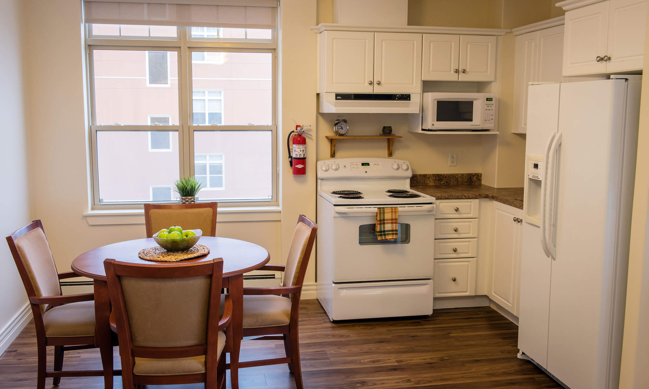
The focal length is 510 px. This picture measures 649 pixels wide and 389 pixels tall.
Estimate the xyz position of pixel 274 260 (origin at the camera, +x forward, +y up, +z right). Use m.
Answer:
(4.21, -0.54, -0.41)

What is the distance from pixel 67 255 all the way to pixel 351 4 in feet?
9.37

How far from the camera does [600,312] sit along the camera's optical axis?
2393 millimetres

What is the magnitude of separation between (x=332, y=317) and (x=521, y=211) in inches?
58.5

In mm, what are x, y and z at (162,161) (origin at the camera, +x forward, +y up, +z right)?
(4098, 260, -1290)

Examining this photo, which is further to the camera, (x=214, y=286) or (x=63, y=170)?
(x=63, y=170)

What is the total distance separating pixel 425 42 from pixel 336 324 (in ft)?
7.22

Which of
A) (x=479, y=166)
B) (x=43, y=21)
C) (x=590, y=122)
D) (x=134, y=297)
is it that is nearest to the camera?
(x=134, y=297)

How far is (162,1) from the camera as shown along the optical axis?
3863 mm

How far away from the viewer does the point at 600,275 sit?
2391mm

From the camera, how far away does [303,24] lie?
3898 mm

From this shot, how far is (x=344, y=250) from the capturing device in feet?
11.8

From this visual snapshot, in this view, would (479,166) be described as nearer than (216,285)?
No

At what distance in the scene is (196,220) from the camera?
338 cm

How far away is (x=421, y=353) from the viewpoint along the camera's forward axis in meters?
3.18

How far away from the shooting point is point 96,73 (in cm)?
395

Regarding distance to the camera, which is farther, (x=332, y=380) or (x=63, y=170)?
(x=63, y=170)

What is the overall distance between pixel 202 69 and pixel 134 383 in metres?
2.69

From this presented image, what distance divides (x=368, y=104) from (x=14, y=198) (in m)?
2.54

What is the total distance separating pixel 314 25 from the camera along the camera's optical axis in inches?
154

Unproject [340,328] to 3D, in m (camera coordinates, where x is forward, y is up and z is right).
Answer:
(3.57, -0.93, 0.11)

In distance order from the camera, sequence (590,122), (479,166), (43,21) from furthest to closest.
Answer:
(479,166) → (43,21) → (590,122)

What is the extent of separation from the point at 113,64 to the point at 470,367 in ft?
10.9
